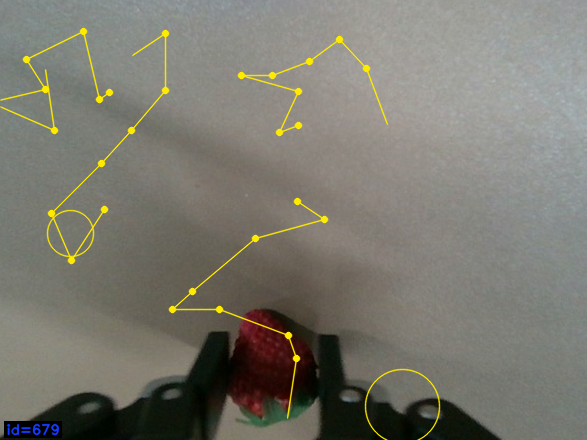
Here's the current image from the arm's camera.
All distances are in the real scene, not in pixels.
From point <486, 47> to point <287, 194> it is 0.074 metres.
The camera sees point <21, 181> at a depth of 0.163 metres.
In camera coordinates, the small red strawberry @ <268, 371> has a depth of 0.147 metres.
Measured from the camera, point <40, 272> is 0.174 metres away.
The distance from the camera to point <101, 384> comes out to 0.187 metres.
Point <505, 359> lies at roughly 0.159 metres from the camera.
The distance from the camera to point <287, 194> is 0.151 metres.
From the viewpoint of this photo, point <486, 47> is 0.129 metres away.
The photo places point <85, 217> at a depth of 0.164 metres.
